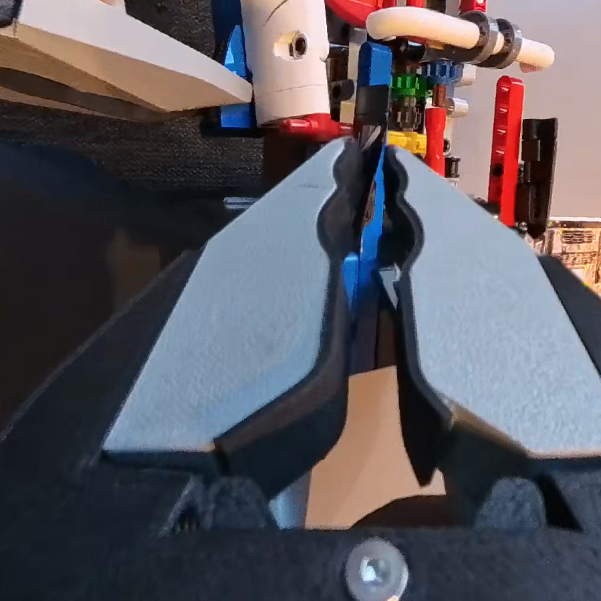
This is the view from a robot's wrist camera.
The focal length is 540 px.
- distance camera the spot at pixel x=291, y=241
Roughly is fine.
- roughly 10cm
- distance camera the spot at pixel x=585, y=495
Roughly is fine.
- roughly 6cm
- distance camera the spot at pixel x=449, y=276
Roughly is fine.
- roughly 9cm
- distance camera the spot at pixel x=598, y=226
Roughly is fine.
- roughly 31cm
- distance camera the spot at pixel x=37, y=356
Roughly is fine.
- roughly 29cm
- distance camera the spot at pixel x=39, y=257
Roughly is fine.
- roughly 29cm
